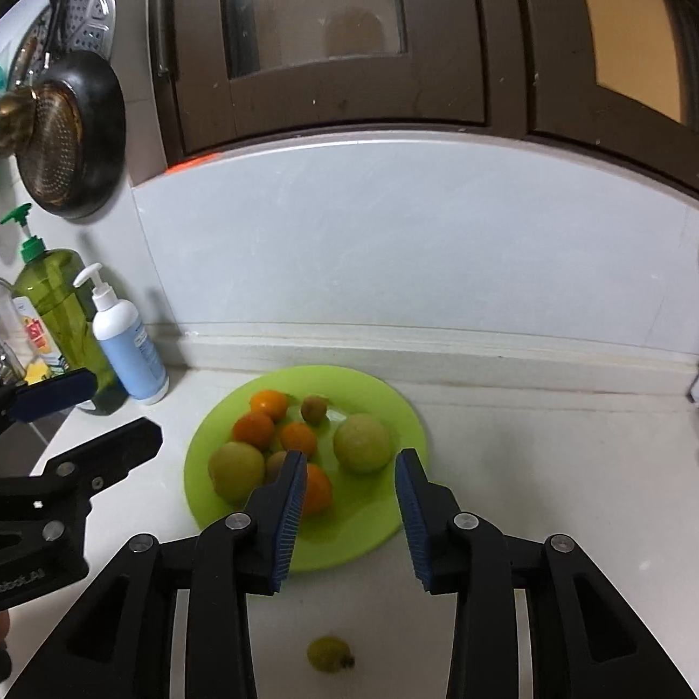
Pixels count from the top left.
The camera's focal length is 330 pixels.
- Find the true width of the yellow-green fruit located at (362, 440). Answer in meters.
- I'd say 0.046 m.
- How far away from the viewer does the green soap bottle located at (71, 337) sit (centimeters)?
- That's 28.1 cm.
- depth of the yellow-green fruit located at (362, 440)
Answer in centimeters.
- Looks like 25.5 cm.
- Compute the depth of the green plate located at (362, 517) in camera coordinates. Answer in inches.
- It's roughly 9.3 in from the lens.
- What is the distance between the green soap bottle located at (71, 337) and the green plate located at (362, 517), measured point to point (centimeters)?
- It comes to 36.4 cm.
